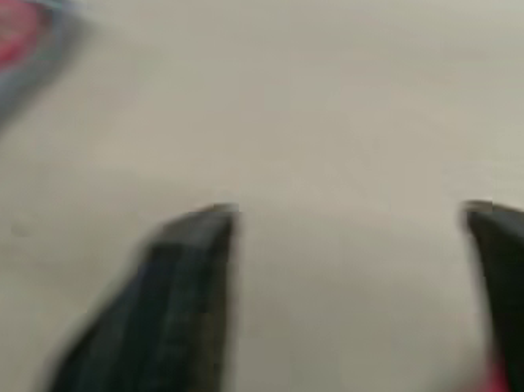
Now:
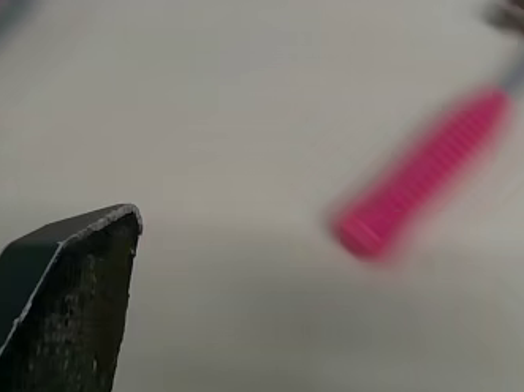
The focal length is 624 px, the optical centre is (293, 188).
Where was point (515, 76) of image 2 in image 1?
out of view
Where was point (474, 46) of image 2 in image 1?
out of view
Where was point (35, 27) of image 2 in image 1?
[77, 91]
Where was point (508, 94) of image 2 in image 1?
out of view
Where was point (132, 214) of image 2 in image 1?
on the gripper
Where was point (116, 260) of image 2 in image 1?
on the gripper
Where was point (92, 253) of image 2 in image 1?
on the gripper
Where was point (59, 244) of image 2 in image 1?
on the gripper
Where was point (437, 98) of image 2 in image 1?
out of view
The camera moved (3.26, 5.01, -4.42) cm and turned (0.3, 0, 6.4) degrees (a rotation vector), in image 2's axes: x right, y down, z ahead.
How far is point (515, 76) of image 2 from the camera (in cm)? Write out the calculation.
In image 1: out of view, so can't triangulate
Depth ≈ 26.3 cm
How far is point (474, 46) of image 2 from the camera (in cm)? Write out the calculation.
In image 1: out of view, so can't triangulate
Depth ≈ 28.0 cm
